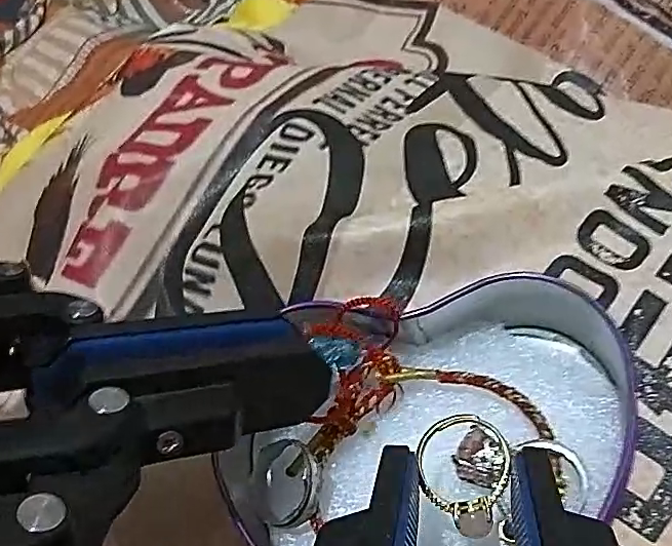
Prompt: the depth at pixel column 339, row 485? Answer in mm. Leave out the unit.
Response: 144

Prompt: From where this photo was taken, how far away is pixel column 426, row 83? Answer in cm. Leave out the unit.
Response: 26.0

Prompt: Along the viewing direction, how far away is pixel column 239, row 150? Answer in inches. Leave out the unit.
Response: 8.8

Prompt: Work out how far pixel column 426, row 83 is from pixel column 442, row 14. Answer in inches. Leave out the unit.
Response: 5.3

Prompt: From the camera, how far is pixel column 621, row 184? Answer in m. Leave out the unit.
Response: 0.184

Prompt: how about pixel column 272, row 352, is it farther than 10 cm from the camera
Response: yes

